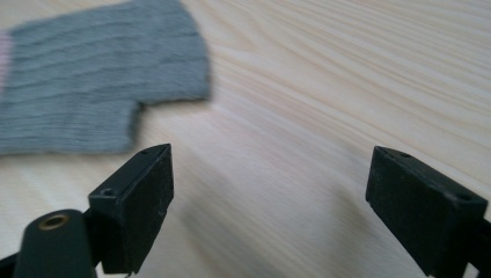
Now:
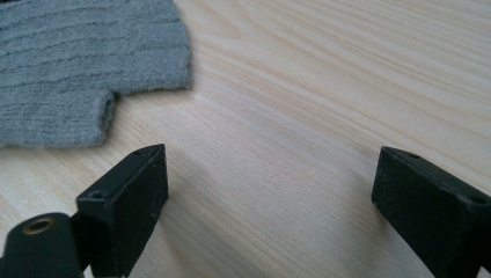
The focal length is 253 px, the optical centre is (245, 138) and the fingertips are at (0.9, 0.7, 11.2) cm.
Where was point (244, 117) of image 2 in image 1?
[260, 127]
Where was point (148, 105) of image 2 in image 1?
[170, 115]
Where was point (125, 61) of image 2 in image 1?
[149, 74]
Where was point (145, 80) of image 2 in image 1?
[167, 91]
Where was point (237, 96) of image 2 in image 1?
[253, 107]
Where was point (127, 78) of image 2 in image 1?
[152, 89]
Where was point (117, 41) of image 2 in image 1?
[141, 54]
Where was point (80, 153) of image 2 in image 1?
[110, 159]
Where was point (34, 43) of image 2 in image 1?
[65, 56]
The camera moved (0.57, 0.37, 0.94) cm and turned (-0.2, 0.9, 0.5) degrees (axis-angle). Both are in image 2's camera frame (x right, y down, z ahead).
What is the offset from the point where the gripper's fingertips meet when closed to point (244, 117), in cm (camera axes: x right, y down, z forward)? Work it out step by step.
Match in image 1: (260, 127)
Lens distortion: small
Without the rotation = (260, 127) rotated by (0.2, -0.9, -0.5) degrees = (256, 126)
Disparity in x = 256 - 244 = 12 px
Pixels from centre = 256 - 245 = 11 px
Depth = (focal length × move right - pixels from centre × move ahead) / disparity = (253 × 0.57 - 11 × 0.94) / 12 = (144.21 - 10.34) / 12 = 133.87 / 12 = 11.2 cm
Right of the camera = (x - centre x) × depth / focal length = (244 - 245) × 11.2 / 253 = 0.0 cm
Down from the camera = (y - centre y) × depth / focal length = (117 - 138) × 11.2 / 253 = -0.9 cm
From the fingertips = (right, down, depth) - fingertips = (0.0, -0.9, 11.2) - (0.9, 0.7, 11.2) = (-0.9, -1.6, 0.0) cm
If I closed now, would that point be between the fingertips? maybe
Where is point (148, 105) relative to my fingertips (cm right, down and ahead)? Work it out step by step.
Match in image 1: (170, 115)
Lens distortion: small
Without the rotation = (170, 115) rotated by (0.2, -0.9, -0.5) degrees = (165, 115)
Disparity in x = 165 - 148 = 17 px
Pixels from centre = 165 - 245 = -80 px
Depth = (focal length × move right - pixels from centre × move ahead) / disparity = (253 × 0.57 - (-80) × 0.94) / 17 = (144.21 - (-75.2)) / 17 = 219.41 / 17 = 12.9 cm
Right of the camera = (x - centre x) × depth / focal length = (148 - 245) × 12.9 / 253 = -4.9 cm
Down from the camera = (y - centre y) × depth / focal length = (105 - 138) × 12.9 / 253 = -1.7 cm
From the fingertips = (right, down, depth) - fingertips = (-4.9, -1.7, 12.9) - (0.9, 0.7, 11.2) = (-5.8, -2.4, 1.7) cm
If I closed now, would that point be between the fingertips? no
